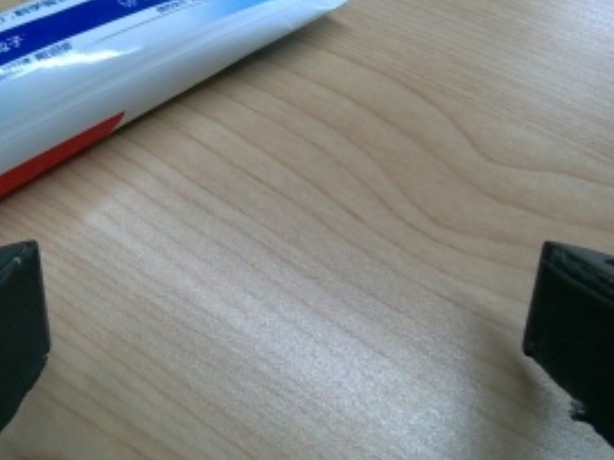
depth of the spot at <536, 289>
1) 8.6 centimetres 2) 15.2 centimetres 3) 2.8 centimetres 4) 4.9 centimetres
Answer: 1)
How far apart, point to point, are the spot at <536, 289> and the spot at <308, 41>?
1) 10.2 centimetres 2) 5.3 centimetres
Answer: 1)
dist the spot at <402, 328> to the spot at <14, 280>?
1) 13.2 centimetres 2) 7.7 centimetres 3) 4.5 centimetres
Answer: 2)
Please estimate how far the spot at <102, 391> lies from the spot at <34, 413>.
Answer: 1.4 centimetres.
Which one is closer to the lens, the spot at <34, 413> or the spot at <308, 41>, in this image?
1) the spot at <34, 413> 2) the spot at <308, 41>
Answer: 1)
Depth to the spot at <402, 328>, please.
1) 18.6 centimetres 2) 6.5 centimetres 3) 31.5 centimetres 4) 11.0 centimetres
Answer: 4)
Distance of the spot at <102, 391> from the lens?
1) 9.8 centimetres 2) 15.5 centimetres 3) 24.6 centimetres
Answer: 1)
